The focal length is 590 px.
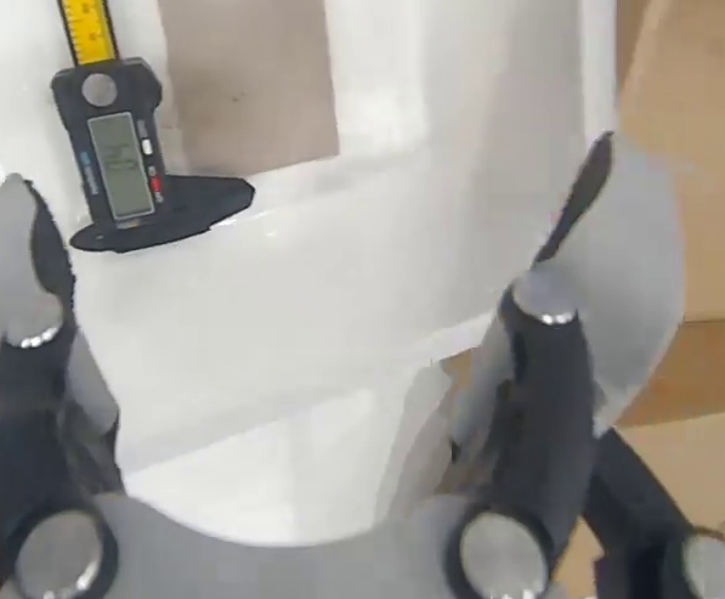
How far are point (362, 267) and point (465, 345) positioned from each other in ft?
0.328

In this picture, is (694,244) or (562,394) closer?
(562,394)

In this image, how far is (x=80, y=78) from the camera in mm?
174

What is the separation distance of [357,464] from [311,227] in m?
0.156

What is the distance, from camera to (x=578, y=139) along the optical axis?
0.160 meters

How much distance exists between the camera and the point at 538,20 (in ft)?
0.491

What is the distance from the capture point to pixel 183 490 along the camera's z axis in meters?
0.317

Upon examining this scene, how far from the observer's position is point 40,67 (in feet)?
0.588

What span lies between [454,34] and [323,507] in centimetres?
26.8

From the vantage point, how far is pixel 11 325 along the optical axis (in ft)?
0.273

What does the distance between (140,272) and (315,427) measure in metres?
0.133

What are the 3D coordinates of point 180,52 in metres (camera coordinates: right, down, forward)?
(-0.065, -0.088, 0.193)

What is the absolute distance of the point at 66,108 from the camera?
0.582ft

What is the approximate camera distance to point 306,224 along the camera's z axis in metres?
0.252

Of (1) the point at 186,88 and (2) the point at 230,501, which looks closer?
(1) the point at 186,88

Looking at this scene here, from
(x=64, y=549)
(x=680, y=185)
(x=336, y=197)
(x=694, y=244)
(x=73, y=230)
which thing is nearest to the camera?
(x=64, y=549)

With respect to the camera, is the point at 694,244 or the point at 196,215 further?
the point at 694,244

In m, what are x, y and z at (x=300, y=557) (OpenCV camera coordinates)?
(-0.006, 0.026, 0.064)

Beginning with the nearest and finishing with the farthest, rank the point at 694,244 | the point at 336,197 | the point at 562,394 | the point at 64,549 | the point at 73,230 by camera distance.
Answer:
1. the point at 64,549
2. the point at 562,394
3. the point at 73,230
4. the point at 336,197
5. the point at 694,244

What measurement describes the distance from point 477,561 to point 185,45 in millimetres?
188

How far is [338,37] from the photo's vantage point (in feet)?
0.690

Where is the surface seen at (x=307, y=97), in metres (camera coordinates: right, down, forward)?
(-0.020, -0.079, 0.220)

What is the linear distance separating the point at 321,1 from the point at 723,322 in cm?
31.9
